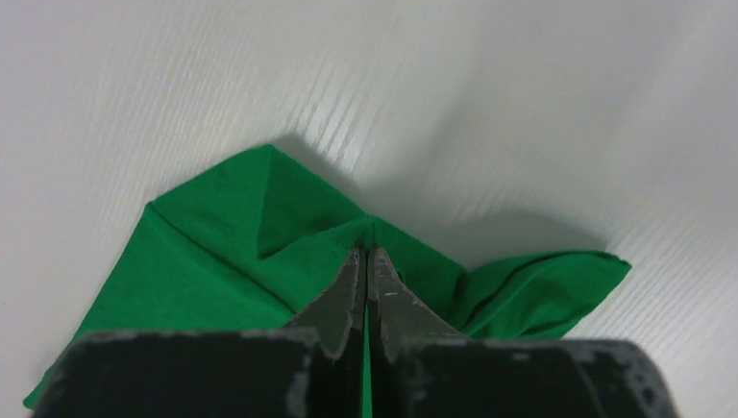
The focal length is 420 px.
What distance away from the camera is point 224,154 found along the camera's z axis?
193 mm

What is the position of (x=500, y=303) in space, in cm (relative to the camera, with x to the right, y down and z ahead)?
(5.7, 4.1, 17.9)

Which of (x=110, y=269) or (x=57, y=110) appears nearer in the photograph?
(x=57, y=110)

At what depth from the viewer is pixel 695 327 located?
0.187 metres

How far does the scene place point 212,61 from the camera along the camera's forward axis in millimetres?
182

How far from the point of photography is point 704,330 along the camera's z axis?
186 millimetres

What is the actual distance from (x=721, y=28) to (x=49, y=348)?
36.0 centimetres

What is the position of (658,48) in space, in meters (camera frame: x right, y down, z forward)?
(0.112, -0.062, 0.158)

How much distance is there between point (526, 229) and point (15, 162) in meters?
0.250

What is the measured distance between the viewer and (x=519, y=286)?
0.177 metres

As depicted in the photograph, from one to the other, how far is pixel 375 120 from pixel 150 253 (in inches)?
5.18

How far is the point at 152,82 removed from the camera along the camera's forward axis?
0.616 ft

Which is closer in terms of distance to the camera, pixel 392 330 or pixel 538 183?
pixel 392 330

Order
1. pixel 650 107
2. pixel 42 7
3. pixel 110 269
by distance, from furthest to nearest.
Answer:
pixel 110 269 → pixel 42 7 → pixel 650 107

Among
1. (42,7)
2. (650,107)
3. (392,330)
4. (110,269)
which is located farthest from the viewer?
(110,269)

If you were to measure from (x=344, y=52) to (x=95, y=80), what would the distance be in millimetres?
117

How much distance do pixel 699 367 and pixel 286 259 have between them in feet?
0.656

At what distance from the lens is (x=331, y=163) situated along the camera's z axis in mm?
187

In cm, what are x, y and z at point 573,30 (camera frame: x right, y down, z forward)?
(8.0, -7.0, 16.0)

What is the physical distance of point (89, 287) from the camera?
0.224 metres

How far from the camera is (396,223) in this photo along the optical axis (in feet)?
0.628

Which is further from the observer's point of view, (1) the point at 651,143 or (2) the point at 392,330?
(1) the point at 651,143

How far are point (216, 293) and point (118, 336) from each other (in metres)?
0.185
